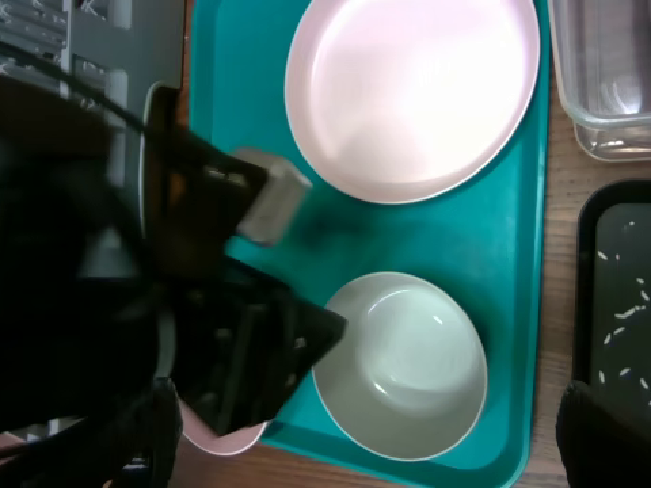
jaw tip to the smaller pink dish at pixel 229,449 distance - 0.308 m
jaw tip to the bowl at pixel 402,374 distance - 0.236 m
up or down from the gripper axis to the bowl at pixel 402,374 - down
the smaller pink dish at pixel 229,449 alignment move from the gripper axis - 0.110 m to the left, 0.226 m down
